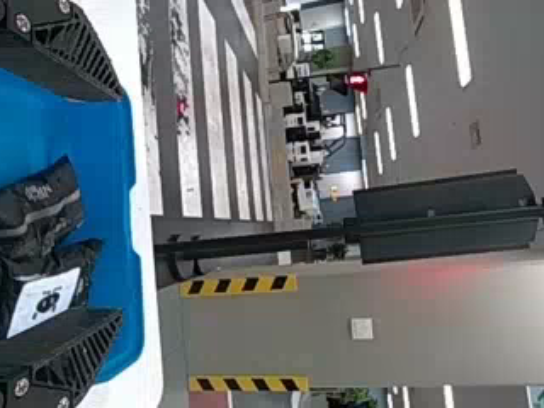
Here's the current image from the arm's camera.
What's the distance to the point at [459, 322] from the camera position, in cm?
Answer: about 219.5cm
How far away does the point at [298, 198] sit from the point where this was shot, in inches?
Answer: about 308.8in
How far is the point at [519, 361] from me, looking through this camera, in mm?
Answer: about 2130mm
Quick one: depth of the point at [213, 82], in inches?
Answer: about 150.6in
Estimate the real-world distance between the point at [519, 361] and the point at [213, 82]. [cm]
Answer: about 340.4cm
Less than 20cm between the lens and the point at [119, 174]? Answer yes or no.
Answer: no
